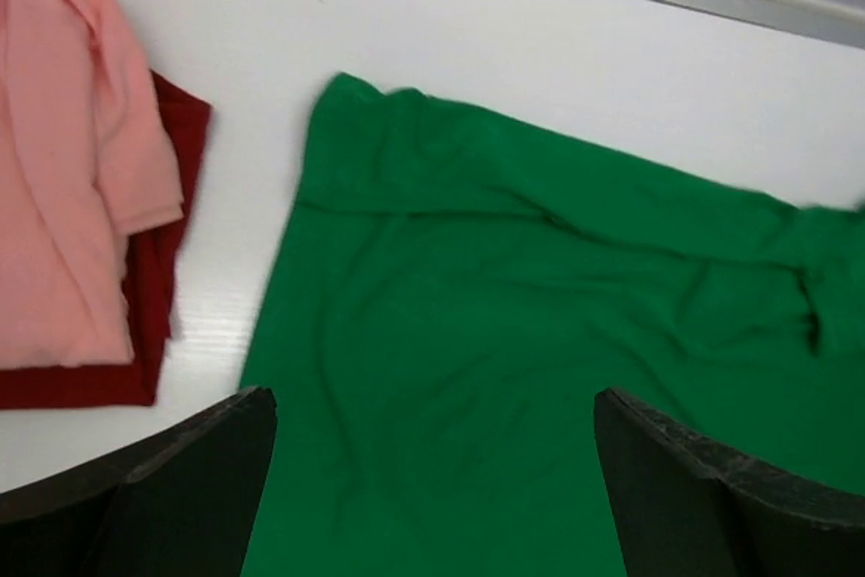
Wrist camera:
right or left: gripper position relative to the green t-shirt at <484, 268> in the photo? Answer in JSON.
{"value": "left"}
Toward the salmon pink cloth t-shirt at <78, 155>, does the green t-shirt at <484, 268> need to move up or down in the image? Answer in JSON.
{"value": "up"}
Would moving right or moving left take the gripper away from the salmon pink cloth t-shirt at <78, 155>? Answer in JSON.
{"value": "right"}
